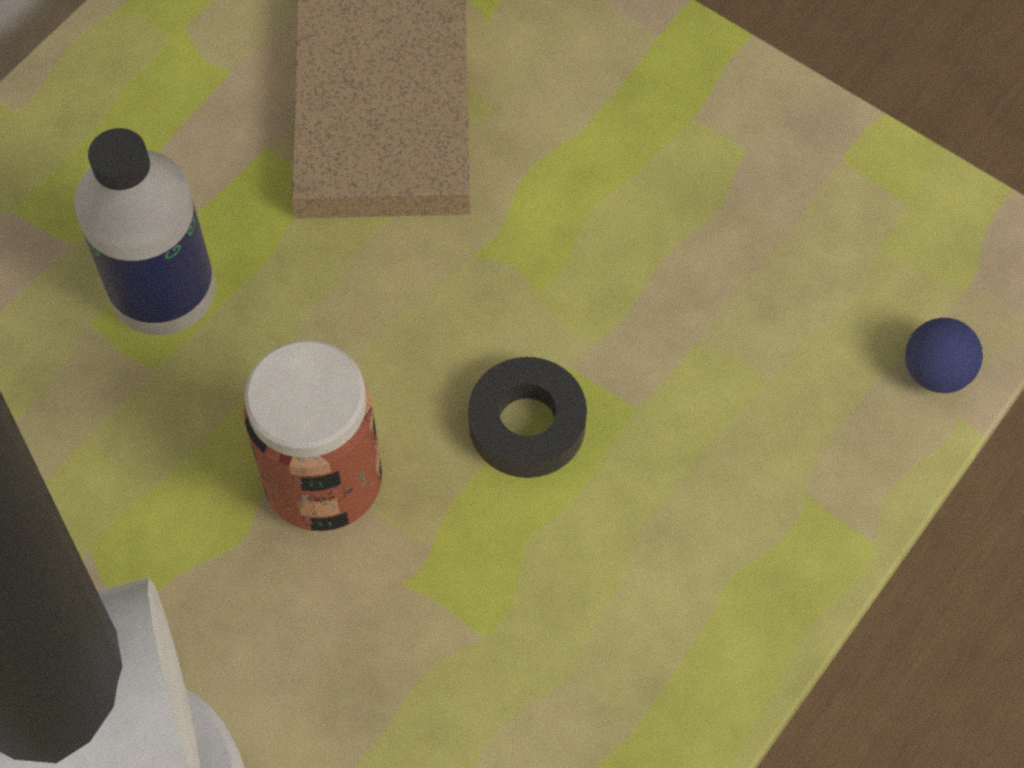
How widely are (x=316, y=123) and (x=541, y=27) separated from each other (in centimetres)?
16.3

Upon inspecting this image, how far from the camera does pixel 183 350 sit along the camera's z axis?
1094 millimetres

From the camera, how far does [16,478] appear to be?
63.8 cm

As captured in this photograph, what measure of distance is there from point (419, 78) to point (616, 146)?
0.13 metres

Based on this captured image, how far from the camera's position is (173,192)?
1.01m

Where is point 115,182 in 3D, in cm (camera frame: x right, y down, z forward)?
(-20.4, -10.4, 98.0)

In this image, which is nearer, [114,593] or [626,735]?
[114,593]

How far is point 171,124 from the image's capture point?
3.812 ft

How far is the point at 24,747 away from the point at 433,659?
0.960 feet

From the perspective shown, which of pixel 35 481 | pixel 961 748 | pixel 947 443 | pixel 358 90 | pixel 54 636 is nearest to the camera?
pixel 35 481

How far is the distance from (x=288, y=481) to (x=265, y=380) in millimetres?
57

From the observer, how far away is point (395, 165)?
1.12m

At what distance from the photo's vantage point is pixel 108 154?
0.98m

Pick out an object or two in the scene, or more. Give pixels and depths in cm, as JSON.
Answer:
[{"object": "ball", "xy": [943, 355], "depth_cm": 104.9}]

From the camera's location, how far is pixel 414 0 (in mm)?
1174

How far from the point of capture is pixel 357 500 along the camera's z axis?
3.349ft

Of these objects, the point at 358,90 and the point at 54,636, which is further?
the point at 358,90

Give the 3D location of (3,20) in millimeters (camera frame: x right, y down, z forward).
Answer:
(-329, -235, 1230)
